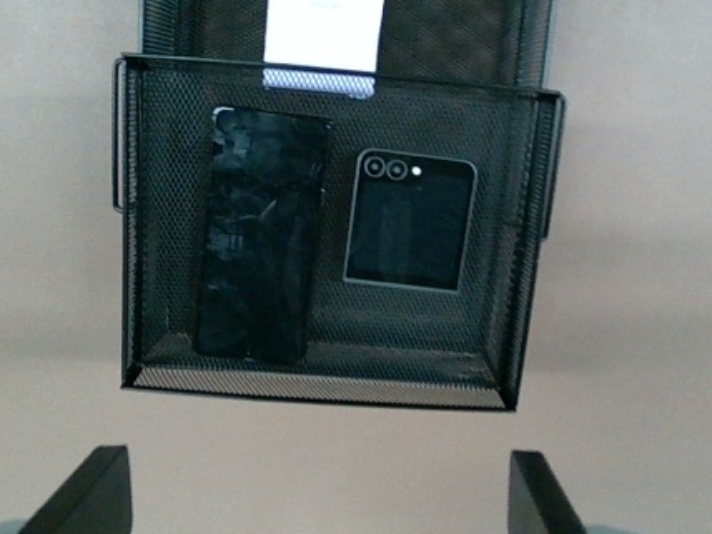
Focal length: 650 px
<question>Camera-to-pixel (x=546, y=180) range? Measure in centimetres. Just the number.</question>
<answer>38.0</answer>
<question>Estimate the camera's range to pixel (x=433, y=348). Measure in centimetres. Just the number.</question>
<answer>49.9</answer>
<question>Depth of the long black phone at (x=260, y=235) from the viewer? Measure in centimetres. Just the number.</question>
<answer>39.2</answer>
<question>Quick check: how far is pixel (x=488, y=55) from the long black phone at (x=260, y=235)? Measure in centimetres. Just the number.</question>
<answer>24.3</answer>
